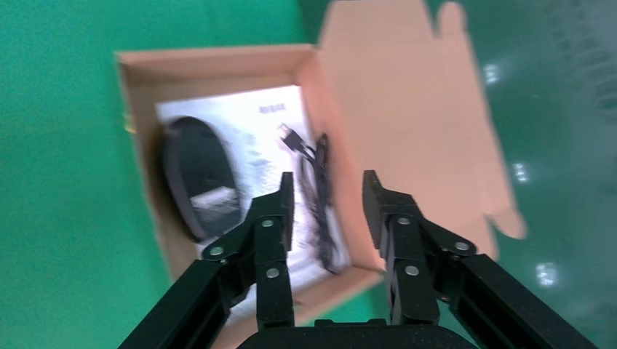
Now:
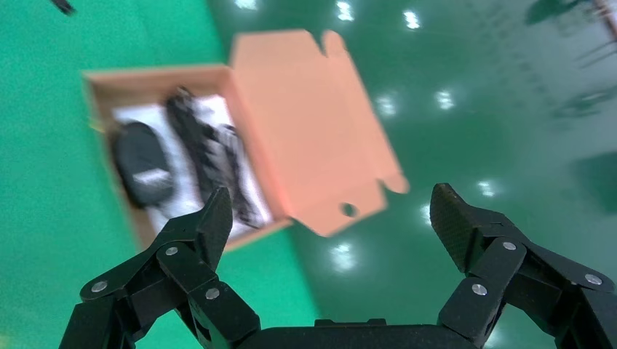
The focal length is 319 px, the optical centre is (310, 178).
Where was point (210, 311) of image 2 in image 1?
on the gripper
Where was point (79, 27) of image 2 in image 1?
out of view
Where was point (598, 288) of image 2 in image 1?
on the gripper
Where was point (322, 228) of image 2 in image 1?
hidden
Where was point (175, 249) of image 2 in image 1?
on the gripper
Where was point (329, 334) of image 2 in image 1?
on the gripper
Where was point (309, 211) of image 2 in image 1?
hidden
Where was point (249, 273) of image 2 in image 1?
hidden
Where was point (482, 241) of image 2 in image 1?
on the gripper
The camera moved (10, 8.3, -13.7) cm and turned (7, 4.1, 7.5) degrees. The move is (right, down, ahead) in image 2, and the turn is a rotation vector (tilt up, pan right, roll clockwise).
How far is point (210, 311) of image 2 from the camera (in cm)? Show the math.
Match in image 1: it moves with the camera, so can't triangulate
Depth ~ 7.7 cm
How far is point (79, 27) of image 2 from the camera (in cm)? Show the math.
Match in image 1: out of view, so can't triangulate
Depth ~ 43.2 cm
